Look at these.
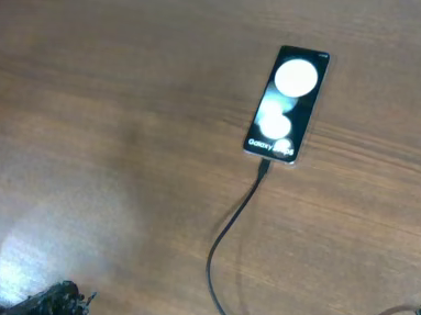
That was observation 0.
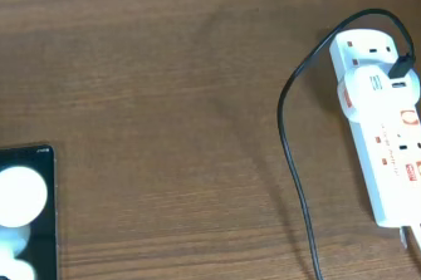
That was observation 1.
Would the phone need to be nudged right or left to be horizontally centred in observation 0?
Left.
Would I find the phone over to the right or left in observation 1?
Left.
